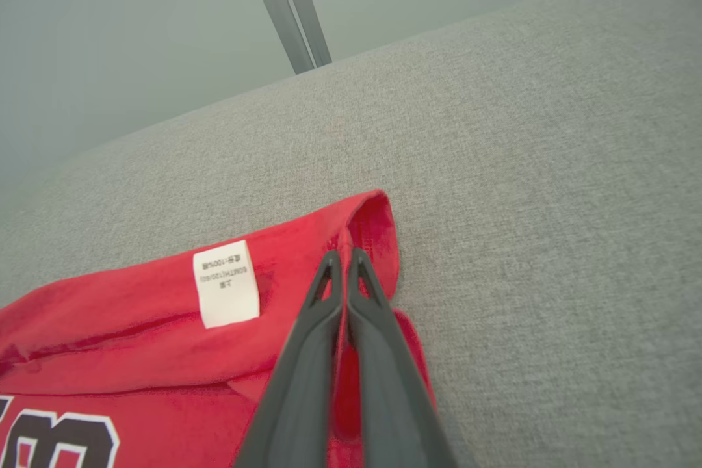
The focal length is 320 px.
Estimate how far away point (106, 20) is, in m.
0.537
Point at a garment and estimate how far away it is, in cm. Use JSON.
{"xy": [89, 377], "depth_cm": 15.3}
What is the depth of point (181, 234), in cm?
20.7
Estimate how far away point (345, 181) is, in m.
0.191
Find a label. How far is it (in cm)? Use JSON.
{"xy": [225, 275], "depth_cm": 12.8}
